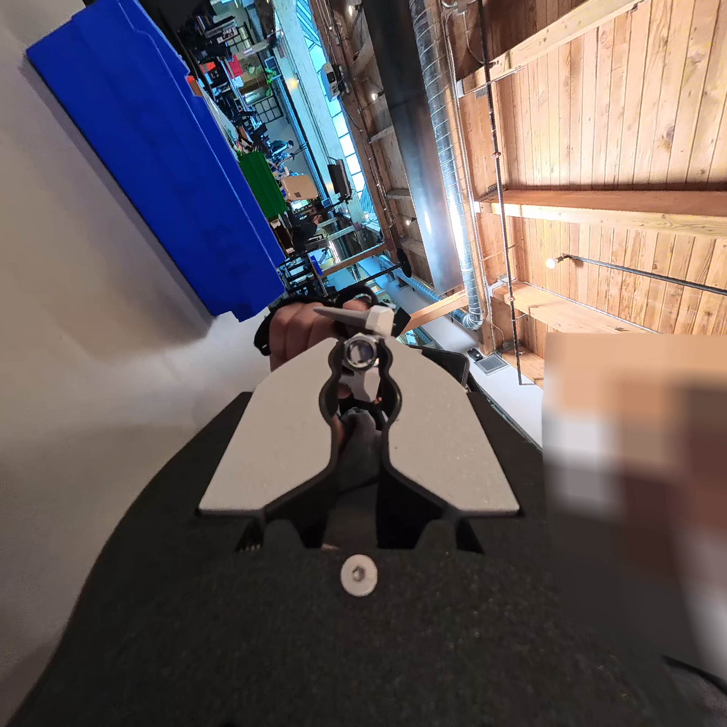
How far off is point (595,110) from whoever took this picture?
Somewhere near 250cm.

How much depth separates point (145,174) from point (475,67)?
Looks like 293cm.

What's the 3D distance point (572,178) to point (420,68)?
Somewhere around 201cm.

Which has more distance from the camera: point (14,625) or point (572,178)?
Point (572,178) lies farther out.

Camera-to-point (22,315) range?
Point (22,315) sits about 16cm away.

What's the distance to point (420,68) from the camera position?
Roughly 328cm.

